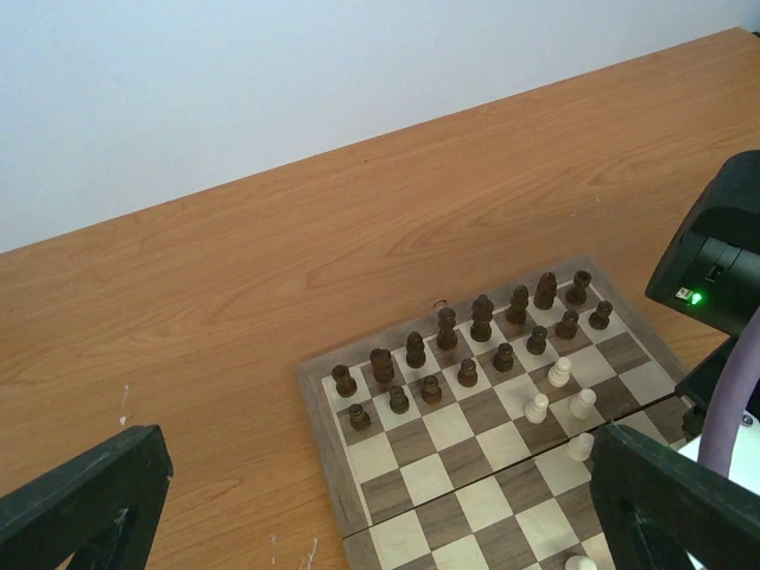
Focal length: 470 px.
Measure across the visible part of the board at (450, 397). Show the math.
Real size ~ 28.5 cm
Edge pixels: (323, 466), (629, 303)
Size in the image = sqrt((629 - 323)**2 + (466 - 303)**2) = 347 px
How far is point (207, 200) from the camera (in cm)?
57.9
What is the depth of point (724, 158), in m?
0.508
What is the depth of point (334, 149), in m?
0.605
